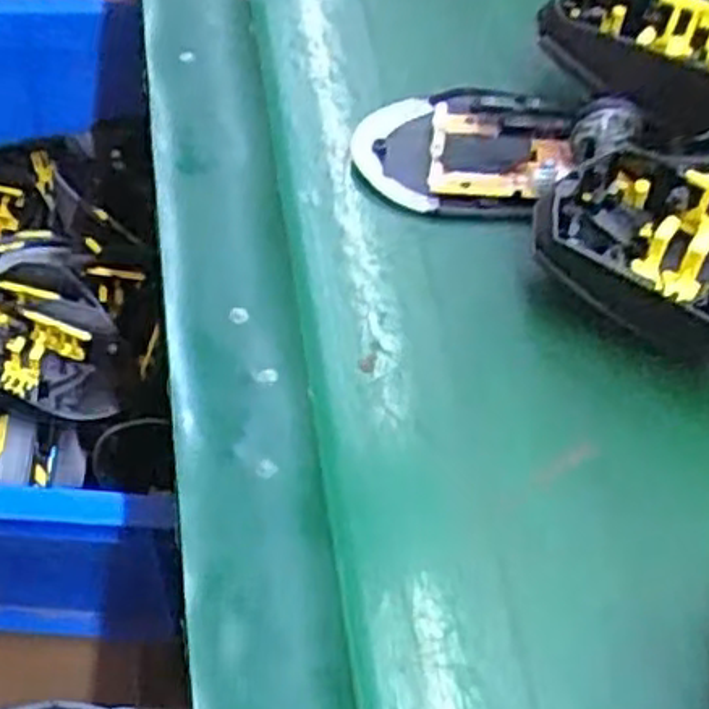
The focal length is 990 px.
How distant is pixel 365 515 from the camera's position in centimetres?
33.9

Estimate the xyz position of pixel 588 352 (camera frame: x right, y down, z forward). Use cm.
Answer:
(8.2, 0.1, 37.7)

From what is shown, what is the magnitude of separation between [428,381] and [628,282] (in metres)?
0.074

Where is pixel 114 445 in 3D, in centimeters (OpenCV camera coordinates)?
(-13.6, 5.1, 55.2)

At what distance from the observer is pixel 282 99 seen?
0.459m

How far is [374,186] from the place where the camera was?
1.416ft

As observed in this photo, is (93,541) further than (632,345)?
Yes

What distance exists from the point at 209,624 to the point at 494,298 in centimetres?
16.5

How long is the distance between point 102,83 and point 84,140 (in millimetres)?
55

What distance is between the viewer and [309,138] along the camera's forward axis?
447 millimetres

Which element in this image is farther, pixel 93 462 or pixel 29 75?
pixel 29 75

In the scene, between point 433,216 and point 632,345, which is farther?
point 433,216

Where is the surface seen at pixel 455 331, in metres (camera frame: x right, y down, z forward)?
(0.036, -0.008, 0.387)

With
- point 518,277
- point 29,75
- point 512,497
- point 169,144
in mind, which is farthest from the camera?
point 29,75

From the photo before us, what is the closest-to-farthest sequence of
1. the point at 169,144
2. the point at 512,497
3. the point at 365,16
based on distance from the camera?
the point at 512,497 < the point at 169,144 < the point at 365,16

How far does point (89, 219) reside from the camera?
0.682 m

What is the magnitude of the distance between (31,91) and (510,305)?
55.5 cm

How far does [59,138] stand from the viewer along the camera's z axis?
2.722 feet

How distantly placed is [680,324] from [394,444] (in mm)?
104

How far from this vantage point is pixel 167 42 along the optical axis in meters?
0.483

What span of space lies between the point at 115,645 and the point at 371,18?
41.4cm

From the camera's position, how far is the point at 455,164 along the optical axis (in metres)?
0.428

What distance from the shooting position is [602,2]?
0.457m
